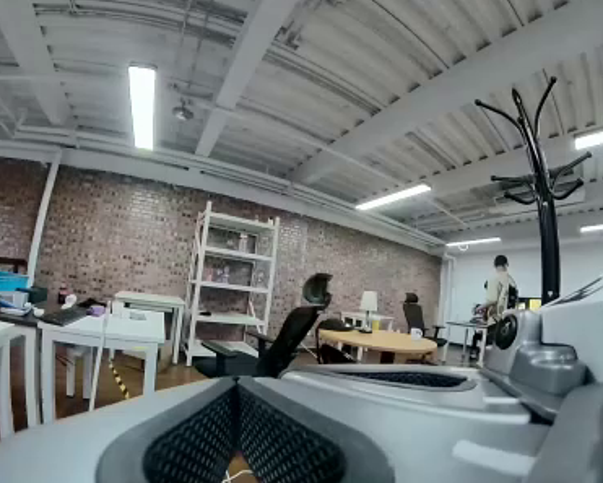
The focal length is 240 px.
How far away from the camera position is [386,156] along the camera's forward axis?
3.45 m

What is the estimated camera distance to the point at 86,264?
227.6 centimetres

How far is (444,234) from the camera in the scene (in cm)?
603.9

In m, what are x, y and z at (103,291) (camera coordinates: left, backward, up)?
(2.448, -2.352, -0.615)

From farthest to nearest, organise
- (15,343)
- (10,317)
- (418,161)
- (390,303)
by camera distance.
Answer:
(390,303), (418,161), (15,343), (10,317)

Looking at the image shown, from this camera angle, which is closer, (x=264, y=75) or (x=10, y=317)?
(x=10, y=317)

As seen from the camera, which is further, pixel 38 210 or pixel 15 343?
pixel 38 210

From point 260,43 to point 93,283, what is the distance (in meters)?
3.12

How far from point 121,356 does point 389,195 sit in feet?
13.22

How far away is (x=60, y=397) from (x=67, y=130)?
9.362 ft

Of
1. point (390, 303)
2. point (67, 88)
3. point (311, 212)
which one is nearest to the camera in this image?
point (67, 88)

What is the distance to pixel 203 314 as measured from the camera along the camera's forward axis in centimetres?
262.7

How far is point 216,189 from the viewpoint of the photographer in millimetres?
3452

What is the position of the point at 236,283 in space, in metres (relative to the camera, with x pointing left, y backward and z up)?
(0.923, -3.405, -0.612)

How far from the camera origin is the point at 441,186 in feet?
12.03

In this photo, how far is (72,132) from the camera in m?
1.92

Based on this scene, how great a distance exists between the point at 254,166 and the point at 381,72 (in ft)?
7.58

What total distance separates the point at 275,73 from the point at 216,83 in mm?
591

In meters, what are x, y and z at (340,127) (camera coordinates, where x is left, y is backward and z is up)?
(-0.502, -2.895, 1.349)

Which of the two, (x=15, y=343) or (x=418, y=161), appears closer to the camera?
(x=15, y=343)

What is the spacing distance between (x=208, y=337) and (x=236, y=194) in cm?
217.1

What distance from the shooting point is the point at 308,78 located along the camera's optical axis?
2160 millimetres

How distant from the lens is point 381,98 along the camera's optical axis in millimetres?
2371
